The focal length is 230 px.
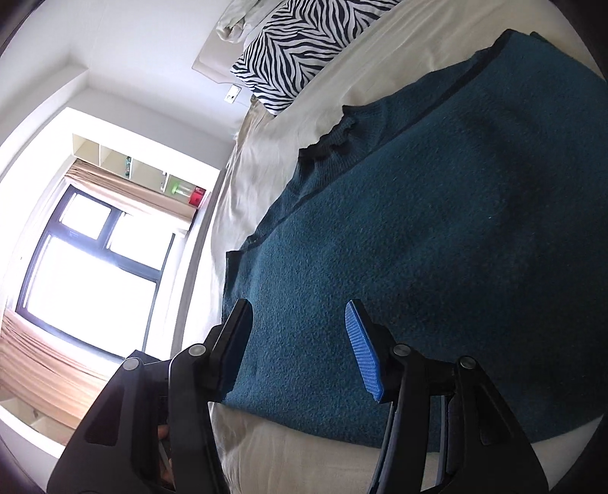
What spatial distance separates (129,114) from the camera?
5.373ft

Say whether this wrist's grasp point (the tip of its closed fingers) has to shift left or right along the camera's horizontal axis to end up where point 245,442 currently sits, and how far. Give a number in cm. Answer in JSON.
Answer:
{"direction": "left", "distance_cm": 6.5}

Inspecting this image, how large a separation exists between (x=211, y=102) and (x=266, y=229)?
213.3 cm

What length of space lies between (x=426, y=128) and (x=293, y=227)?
191 mm

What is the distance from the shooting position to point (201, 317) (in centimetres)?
52.6

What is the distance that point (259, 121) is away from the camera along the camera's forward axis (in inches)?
37.47

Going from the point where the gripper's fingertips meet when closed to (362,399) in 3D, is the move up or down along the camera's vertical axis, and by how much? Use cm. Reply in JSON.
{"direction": "down", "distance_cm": 6.7}

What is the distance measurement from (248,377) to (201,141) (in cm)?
237.3

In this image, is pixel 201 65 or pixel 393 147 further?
pixel 201 65

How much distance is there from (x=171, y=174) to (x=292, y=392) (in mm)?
2469

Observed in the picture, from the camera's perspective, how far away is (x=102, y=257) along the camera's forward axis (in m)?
1.966

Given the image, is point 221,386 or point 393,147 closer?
point 221,386

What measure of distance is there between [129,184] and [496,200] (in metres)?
2.955

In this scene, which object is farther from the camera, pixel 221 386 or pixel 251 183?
pixel 251 183

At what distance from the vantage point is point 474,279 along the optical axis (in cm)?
10.3

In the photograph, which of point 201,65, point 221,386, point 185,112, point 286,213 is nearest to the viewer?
point 221,386

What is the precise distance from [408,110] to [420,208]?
0.408 ft

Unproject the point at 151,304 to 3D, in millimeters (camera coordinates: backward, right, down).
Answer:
(-2176, -1616, 644)

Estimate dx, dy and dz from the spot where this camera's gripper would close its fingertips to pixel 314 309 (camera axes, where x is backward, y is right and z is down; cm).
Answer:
(-7.8, 1.4, 2.1)

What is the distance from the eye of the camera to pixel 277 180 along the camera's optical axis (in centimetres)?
43.9

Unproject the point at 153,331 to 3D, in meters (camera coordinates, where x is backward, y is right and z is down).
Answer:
(-1.904, -1.429, 0.841)

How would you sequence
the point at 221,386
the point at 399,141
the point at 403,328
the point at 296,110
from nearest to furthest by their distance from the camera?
the point at 221,386 < the point at 403,328 < the point at 399,141 < the point at 296,110

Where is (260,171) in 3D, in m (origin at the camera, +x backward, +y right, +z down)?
(-0.567, -0.093, -0.189)

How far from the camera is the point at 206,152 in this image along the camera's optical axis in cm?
206.1

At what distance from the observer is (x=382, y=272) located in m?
0.162

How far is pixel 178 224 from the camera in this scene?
7.987 ft

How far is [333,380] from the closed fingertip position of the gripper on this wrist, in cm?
7.8
